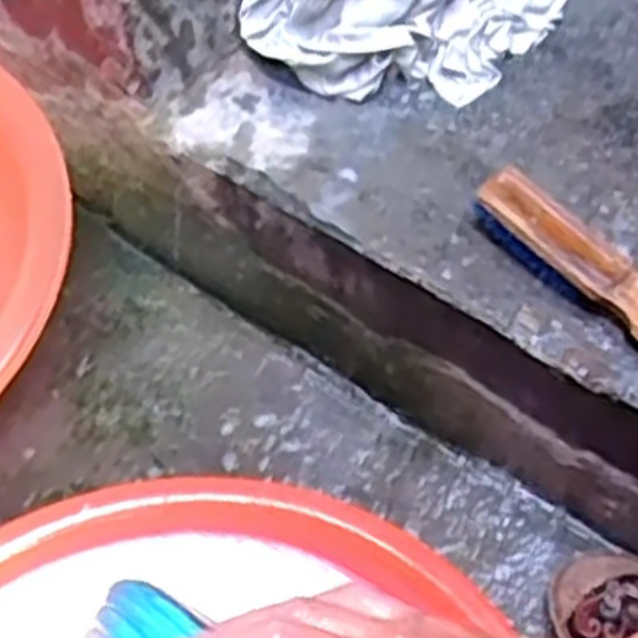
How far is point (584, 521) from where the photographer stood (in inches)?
28.96

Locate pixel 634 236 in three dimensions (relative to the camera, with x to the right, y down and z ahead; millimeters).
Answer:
(219, -57, 722)

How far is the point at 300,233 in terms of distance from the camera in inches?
29.52

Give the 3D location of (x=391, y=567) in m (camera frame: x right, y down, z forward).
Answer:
(0.041, 0.139, 0.599)

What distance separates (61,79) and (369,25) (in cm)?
24.2

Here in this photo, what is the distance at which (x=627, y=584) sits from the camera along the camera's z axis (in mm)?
675

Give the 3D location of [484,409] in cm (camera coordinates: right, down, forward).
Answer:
(11.6, 6.3, 74.2)

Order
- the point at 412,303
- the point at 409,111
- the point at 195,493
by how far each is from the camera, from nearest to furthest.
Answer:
the point at 195,493 → the point at 412,303 → the point at 409,111

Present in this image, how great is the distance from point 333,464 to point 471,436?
4.06 inches

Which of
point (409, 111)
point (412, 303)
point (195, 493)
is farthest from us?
point (409, 111)

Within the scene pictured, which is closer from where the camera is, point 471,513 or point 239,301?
point 471,513

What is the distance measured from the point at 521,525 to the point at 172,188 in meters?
0.359

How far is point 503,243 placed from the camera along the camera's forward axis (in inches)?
27.71

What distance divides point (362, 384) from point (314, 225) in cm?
13.6

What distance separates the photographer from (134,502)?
62.5 centimetres

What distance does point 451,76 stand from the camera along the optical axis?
2.647 feet

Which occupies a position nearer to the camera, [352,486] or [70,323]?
[352,486]

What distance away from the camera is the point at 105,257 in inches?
35.05

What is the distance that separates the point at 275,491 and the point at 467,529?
0.608ft

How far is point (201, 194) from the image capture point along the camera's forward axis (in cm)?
79.4

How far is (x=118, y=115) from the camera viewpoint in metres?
0.798

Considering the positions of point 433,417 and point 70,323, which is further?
point 70,323

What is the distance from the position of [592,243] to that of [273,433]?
0.277m
